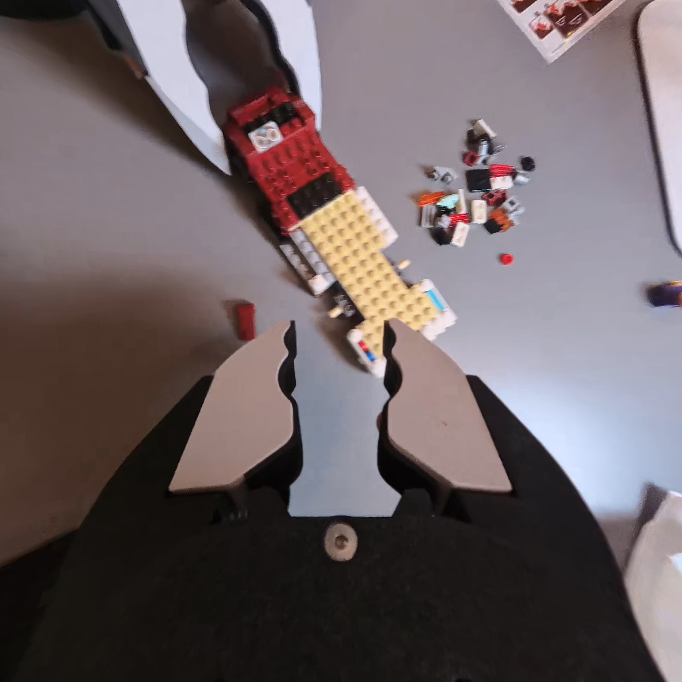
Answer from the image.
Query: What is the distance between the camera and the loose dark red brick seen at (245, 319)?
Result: ~0.184 meters
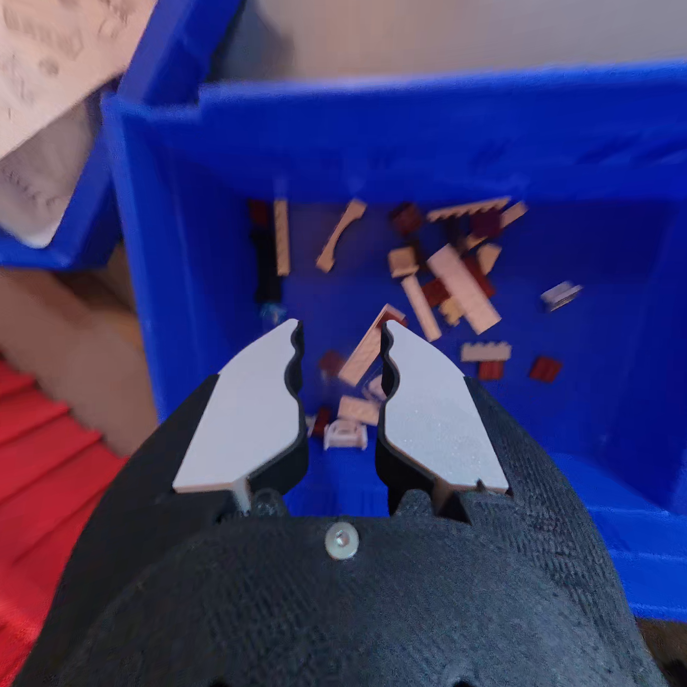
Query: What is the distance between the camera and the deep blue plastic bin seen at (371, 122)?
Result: ~0.106 meters
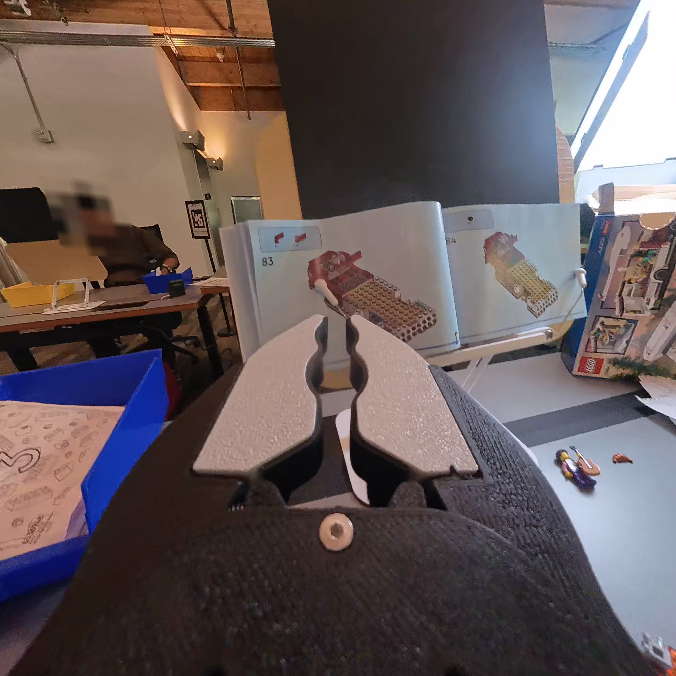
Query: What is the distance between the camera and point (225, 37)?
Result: ~3.091 meters
